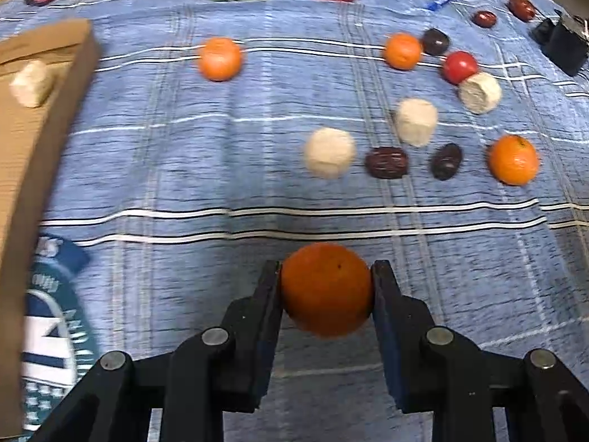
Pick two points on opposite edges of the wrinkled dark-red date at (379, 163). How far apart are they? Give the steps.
Real size ≈ 2.6 cm
Edges: (364, 163), (408, 163)
Apparent size = 408 - 364 = 44 px
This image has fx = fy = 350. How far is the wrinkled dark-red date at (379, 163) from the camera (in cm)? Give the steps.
Depth = focal length * real size / apparent size = 350 * 2.6 / 44 = 20.7 cm
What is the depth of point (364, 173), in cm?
20.9
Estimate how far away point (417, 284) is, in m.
0.175
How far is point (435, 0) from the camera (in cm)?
35.4
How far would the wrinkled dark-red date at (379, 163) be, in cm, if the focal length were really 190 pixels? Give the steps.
Depth = focal length * real size / apparent size = 190 * 2.6 / 44 = 11.2 cm
